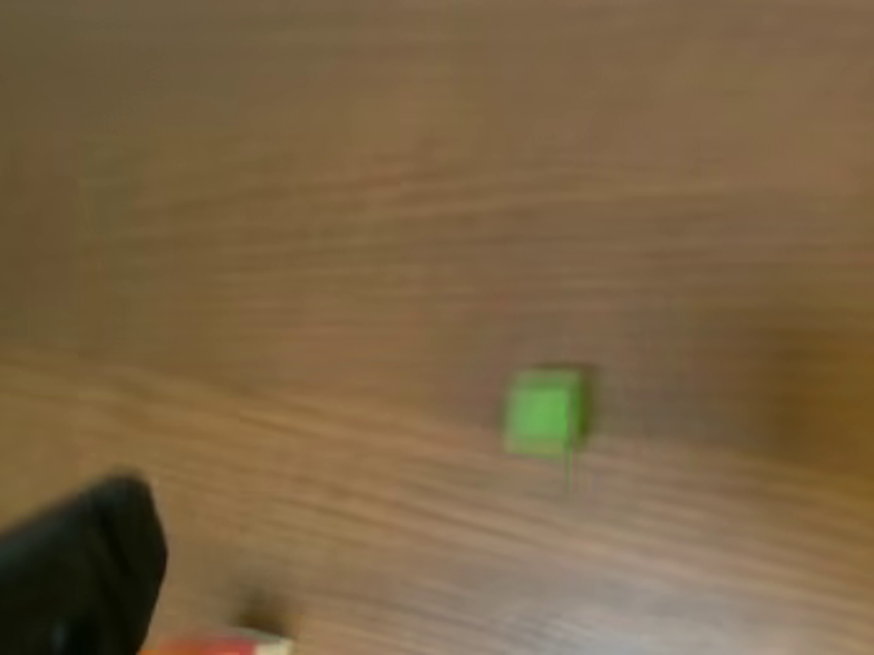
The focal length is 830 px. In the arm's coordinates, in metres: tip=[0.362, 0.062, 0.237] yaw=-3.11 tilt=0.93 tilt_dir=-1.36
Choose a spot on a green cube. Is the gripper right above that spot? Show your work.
Green cube: at (547, 389)
Going straight down, the gripper lands at: (701, 603)
Gap right in the picture ≈ -0.058 m
Gap up in the picture ≈ 0.080 m
Picture right, in the arm's axes = (cos(yaw), sin(yaw)) = (cos(-3.11), sin(-3.11)) = (-1.000, -0.032)
Picture up, in the arm's axes = (-sin(yaw), cos(yaw)) = (0.032, -1.000)
Move = gap right × picture right + gap up × picture up = -0.058 × (-1.000, -0.032) + 0.080 × (0.032, -1.000) = (0.061, -0.078) m
Target = tip + move = (0.362, 0.062) + (0.061, -0.078) = (0.423, -0.016) m
Length of the move = √(0.061² + (-0.078)²) = 0.099 m
Lined up (within 0.02 m)? 0.099 ≥ 0.02, so no
